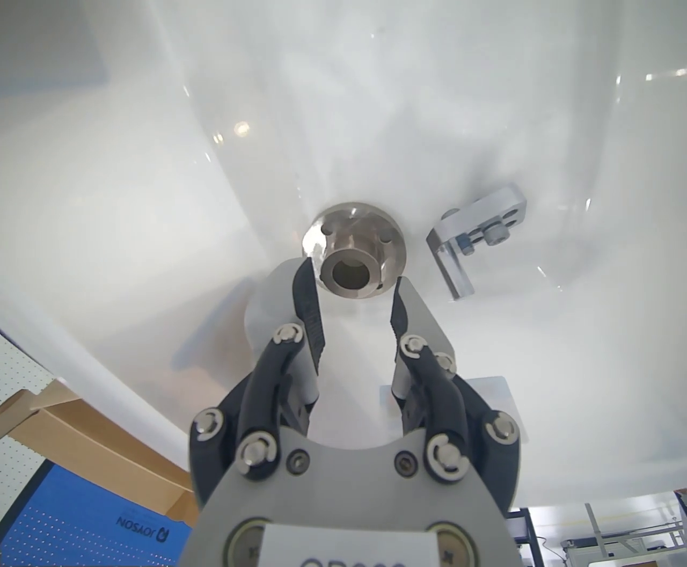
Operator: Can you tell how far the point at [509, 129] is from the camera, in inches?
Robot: 4.0
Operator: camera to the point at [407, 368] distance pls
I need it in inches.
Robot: 3.3
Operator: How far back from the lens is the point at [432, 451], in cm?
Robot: 5.9
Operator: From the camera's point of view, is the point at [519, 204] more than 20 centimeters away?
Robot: no
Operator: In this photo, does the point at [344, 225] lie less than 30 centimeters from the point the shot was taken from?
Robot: yes
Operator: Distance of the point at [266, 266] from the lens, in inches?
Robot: 6.0
